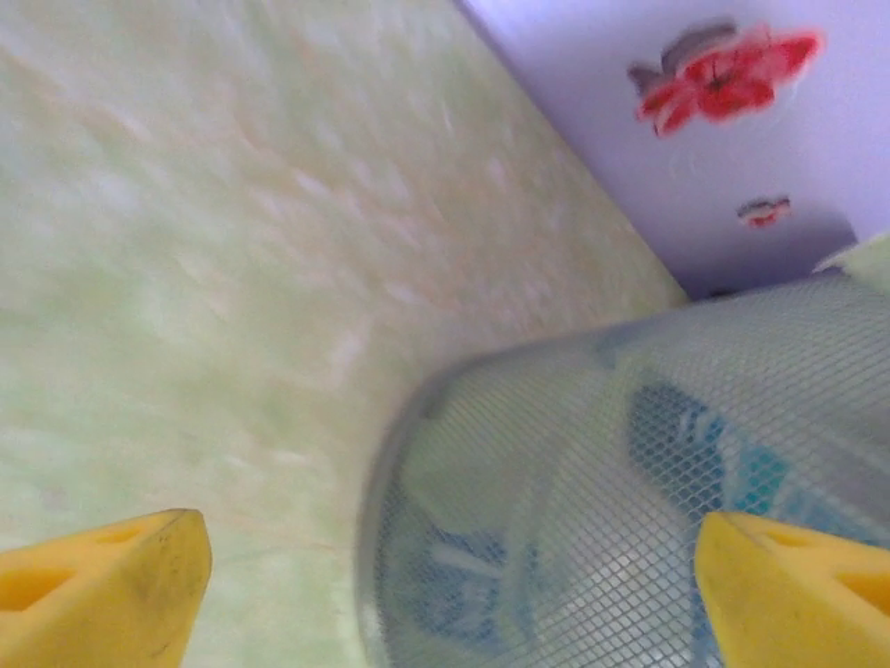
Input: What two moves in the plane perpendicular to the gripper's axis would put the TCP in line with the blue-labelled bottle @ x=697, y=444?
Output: 74 mm right, 38 mm down
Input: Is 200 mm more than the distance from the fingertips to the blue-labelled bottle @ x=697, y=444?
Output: Yes
